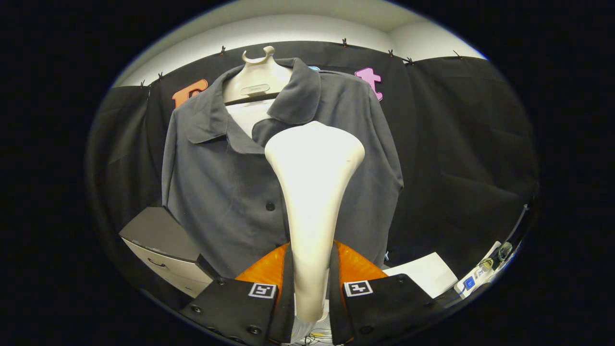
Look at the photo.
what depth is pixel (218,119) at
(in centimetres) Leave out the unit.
20.7

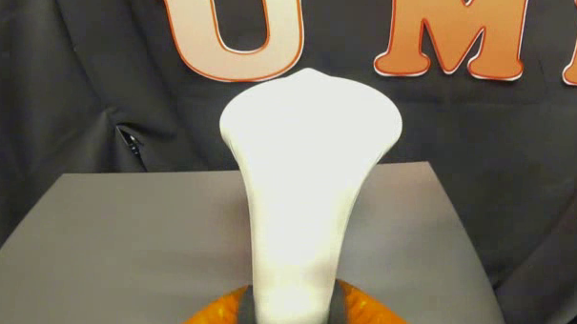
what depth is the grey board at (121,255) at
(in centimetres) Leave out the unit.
27.2

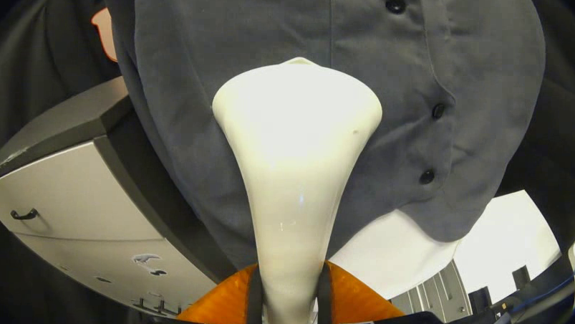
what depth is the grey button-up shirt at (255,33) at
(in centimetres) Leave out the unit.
13.3

